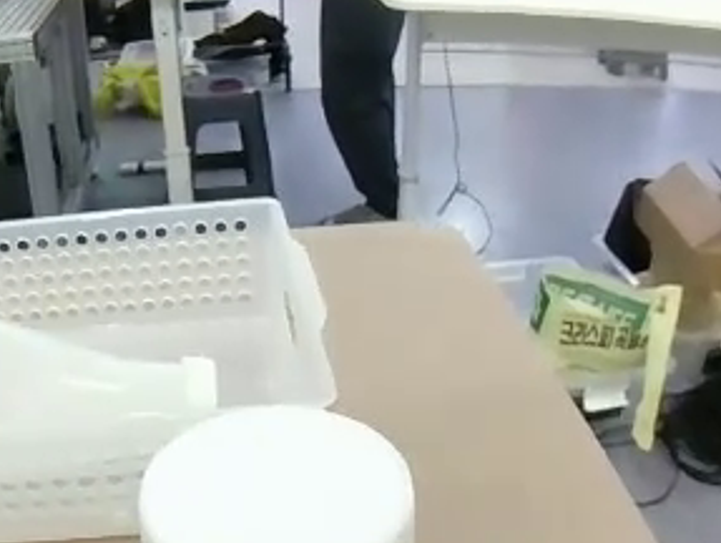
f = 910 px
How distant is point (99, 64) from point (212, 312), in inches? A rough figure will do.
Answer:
Somewhere around 139 in.
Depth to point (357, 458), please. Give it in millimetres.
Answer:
It's roughly 172 mm from the lens.
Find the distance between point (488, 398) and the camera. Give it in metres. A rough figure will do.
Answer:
It's about 0.49 m away.
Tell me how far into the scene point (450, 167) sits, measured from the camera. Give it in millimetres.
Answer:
Roughly 3147 mm.
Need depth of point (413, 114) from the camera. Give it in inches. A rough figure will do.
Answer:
About 74 in from the camera.
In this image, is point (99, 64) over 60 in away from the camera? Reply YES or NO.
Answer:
YES.
